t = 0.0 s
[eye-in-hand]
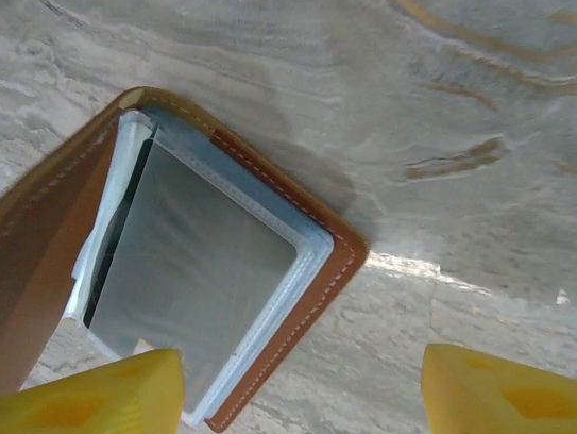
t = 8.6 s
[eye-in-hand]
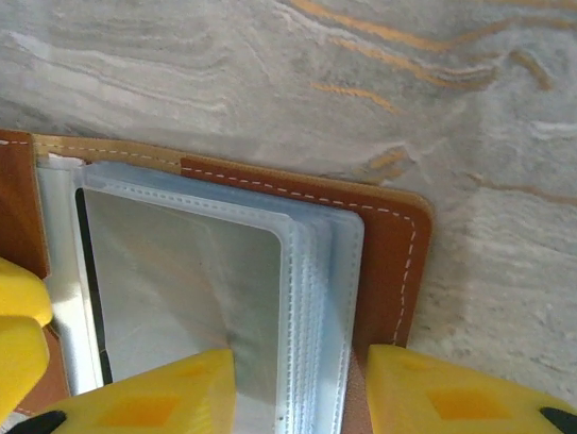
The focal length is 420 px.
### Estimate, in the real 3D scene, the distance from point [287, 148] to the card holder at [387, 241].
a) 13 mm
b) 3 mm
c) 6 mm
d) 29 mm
d

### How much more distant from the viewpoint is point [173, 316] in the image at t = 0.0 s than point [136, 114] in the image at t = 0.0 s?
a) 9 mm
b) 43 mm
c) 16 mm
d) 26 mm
d

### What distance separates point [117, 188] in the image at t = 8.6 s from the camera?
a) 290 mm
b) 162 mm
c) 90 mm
c

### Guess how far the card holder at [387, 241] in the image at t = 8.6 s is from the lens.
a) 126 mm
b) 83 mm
b

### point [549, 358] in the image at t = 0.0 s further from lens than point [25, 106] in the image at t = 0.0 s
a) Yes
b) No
b

